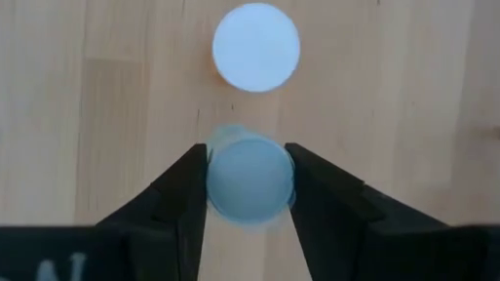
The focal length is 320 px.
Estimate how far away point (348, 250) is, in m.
0.062
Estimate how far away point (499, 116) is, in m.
0.241
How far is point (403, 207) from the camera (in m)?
0.062
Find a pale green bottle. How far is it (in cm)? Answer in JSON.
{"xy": [249, 185], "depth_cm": 9.0}
